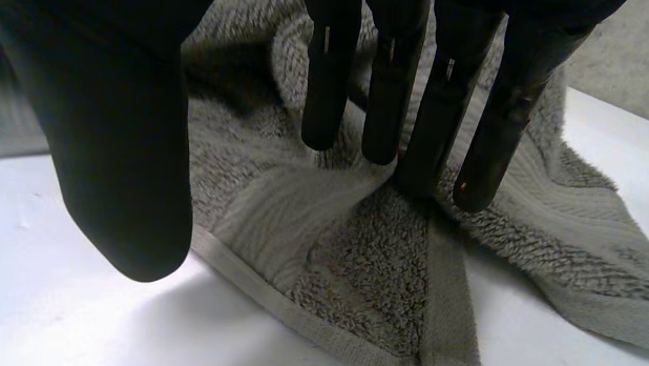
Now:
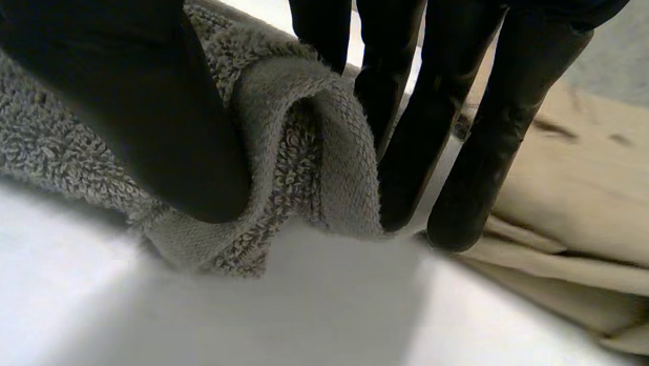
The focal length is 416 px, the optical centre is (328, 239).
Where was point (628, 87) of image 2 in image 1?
out of view
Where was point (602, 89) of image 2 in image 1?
out of view
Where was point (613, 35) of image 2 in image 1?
out of view
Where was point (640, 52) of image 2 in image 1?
out of view
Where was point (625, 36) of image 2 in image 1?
out of view
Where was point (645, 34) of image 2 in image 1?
out of view
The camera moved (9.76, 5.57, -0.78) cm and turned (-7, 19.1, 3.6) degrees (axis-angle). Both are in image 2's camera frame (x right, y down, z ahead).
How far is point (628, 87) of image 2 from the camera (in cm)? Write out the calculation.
Same point in image 1: out of view, so can't triangulate
Depth ≈ 54.2 cm
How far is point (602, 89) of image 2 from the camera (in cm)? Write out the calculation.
Same point in image 1: out of view, so can't triangulate
Depth ≈ 55.2 cm
